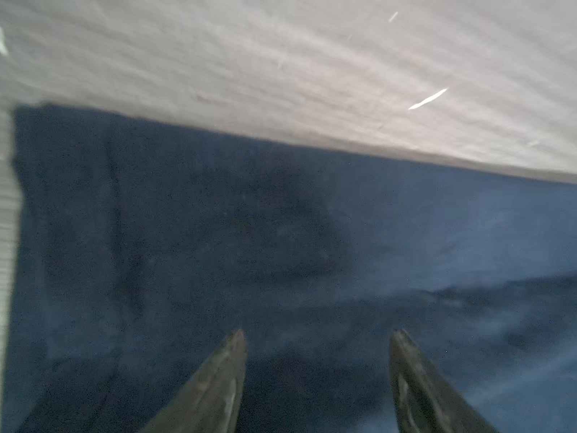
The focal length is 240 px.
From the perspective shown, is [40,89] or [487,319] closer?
[40,89]

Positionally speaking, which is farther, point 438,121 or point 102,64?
point 438,121

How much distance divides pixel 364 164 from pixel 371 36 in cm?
6.1

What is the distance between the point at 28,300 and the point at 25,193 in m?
0.040

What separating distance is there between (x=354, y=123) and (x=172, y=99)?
85 mm

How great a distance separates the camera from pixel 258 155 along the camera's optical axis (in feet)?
0.380

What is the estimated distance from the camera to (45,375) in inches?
4.43

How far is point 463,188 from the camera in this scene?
0.434 ft

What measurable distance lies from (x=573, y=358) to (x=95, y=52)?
0.297 m

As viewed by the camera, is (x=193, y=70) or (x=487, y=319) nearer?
(x=193, y=70)

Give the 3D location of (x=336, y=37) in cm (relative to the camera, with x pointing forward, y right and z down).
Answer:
(11.6, 2.4, -8.3)

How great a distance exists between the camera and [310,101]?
0.117 meters

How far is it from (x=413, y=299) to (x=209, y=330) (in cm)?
11.0

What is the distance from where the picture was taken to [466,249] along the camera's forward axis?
134 millimetres

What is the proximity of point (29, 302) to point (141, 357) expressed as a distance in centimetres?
4.7

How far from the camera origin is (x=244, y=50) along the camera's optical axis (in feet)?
0.364

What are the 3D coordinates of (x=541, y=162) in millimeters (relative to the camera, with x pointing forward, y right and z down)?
(141, 164, -32)

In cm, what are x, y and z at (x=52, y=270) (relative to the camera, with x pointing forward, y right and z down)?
(10.9, -9.5, 2.0)

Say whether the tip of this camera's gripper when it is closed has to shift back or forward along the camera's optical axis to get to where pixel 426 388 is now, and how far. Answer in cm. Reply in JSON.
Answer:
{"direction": "back", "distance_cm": 3.2}

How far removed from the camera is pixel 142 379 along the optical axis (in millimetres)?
118

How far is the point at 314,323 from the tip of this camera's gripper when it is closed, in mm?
33

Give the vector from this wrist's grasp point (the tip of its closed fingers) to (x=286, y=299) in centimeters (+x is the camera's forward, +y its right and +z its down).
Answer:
(2.9, -0.9, -0.9)

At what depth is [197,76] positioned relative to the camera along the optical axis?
0.109 metres

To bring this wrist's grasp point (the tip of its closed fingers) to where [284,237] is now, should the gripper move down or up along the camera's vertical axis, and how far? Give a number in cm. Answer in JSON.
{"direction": "up", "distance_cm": 3.9}

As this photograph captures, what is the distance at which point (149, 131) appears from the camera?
0.356ft
